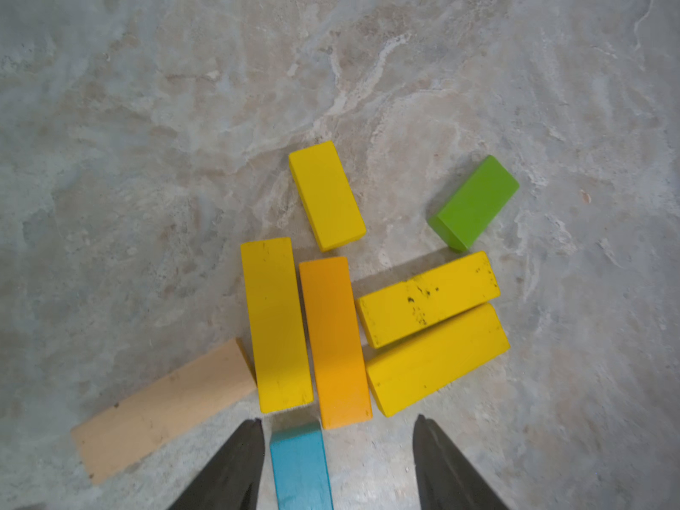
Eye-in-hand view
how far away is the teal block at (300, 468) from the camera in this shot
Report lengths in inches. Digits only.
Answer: 6.1
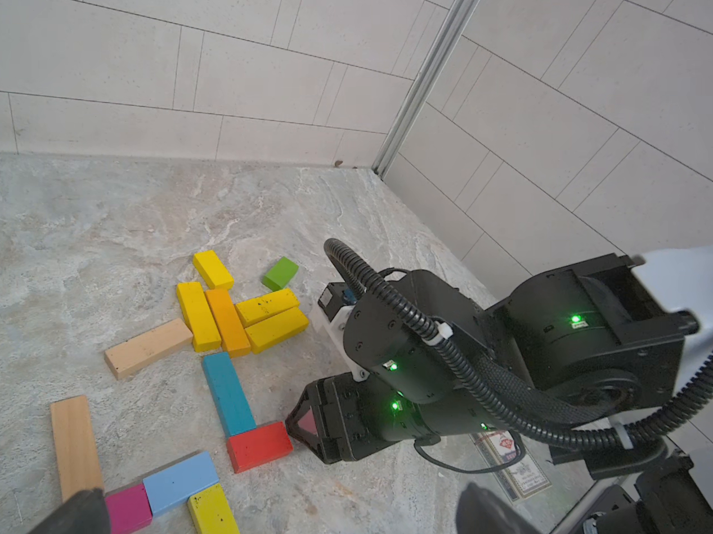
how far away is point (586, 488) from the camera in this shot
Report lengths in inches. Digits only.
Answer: 20.8
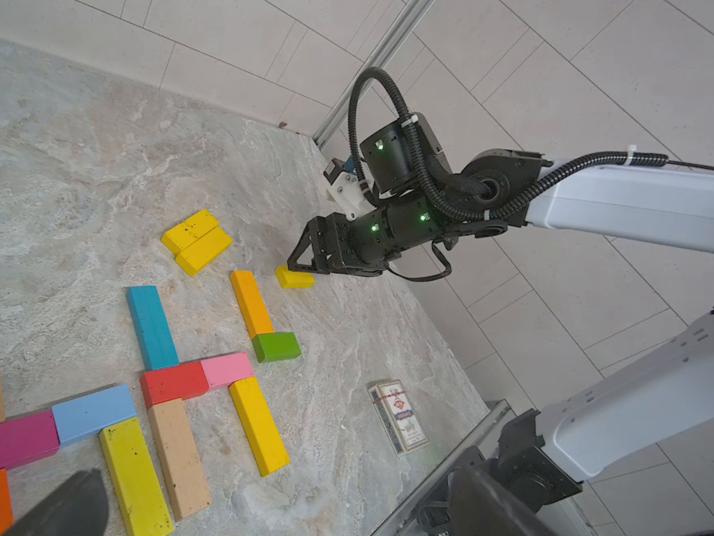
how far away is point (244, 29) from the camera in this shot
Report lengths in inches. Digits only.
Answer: 25.5
